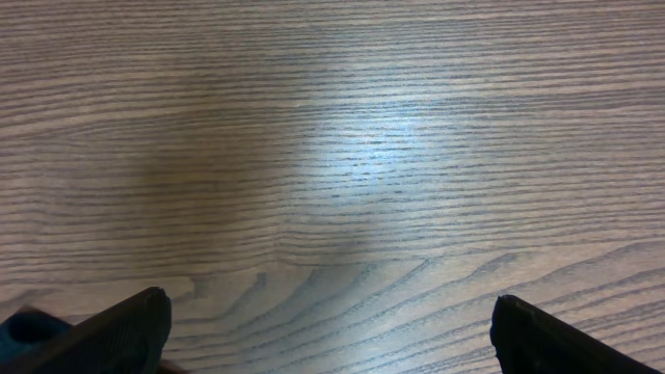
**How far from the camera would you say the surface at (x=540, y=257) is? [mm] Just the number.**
201

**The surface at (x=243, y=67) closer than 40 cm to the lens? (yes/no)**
yes

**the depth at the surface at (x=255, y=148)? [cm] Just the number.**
18.2

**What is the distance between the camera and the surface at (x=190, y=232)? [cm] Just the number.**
18.3

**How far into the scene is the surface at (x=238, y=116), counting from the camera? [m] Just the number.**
0.180

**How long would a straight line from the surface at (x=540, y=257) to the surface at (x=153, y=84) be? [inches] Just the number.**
9.4

